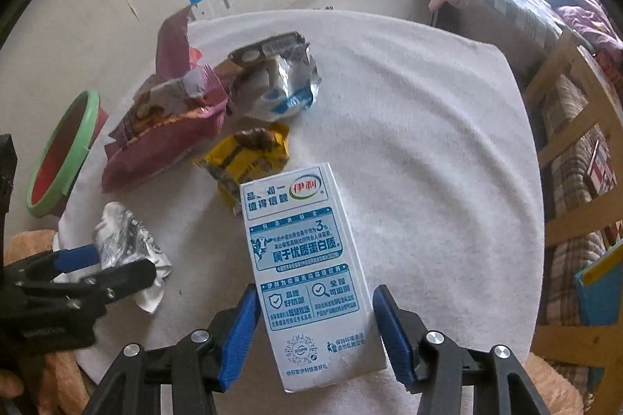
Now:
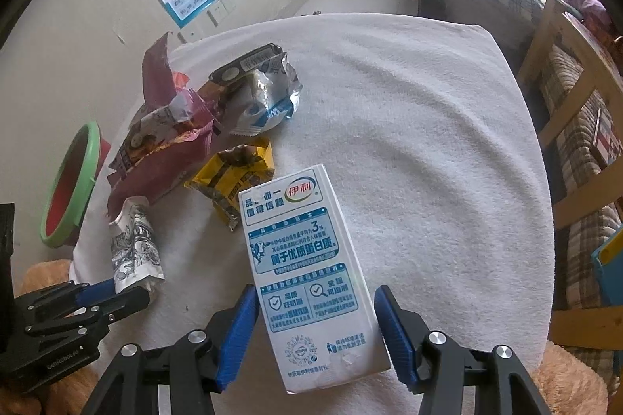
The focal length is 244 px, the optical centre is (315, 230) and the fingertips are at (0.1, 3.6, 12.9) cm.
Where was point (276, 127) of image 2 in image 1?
[293, 116]
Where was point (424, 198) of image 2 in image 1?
[431, 204]
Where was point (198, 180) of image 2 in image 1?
[209, 159]
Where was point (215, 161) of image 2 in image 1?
[230, 142]
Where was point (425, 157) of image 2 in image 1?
[435, 165]
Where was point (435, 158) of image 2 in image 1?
[444, 168]
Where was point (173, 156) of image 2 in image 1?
[181, 131]
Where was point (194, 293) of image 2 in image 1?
[190, 278]
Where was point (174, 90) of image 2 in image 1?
[189, 64]
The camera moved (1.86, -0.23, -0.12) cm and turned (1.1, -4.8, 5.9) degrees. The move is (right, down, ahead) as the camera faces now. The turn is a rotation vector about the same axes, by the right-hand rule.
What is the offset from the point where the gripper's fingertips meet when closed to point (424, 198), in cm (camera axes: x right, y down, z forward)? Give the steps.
In image 1: (431, 204)
Lens distortion: small
Corrected for the turn = (431, 204) rotated by (-1.1, 4.8, -5.9) degrees = (454, 194)
Disparity in x = 454 - 424 = 30 px
Pixels from centre = 454 - 315 = 139 px
Depth = (focal length * move right - pixels from centre * move ahead) / disparity = (244 * 1.86 - 139 * (-0.12)) / 30 = (453.84 - (-16.68)) / 30 = 470.52 / 30 = 15.7 cm
Right of the camera: about 7.6 cm
Down from the camera: about -2.2 cm
Offset = (right, down, depth) - fingertips = (7.6, -2.2, 15.7) - (0.1, 3.6, 12.9) = (7.5, -5.8, 2.8) cm
If I closed now, would that point be between the fingertips? no
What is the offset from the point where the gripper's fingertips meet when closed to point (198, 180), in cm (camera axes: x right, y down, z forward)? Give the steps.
In image 1: (209, 159)
Lens distortion: noticeable, but triangulation still works here
Corrected for the turn = (209, 159) rotated by (-1.1, 4.8, -5.9) degrees = (227, 176)
Disparity in x = 227 - 198 = 29 px
Pixels from centre = 227 - 315 = -88 px
Depth = (focal length * move right - pixels from centre * move ahead) / disparity = (244 * 1.86 - (-88) * (-0.12)) / 29 = (453.84 - 10.56) / 29 = 443.28 / 29 = 15.3 cm
Right of the camera: about -8.2 cm
Down from the camera: about -3.4 cm
Offset = (right, down, depth) - fingertips = (-8.2, -3.4, 15.3) - (0.1, 3.6, 12.9) = (-8.3, -7.0, 2.4) cm
If I closed now, would that point be between the fingertips? no
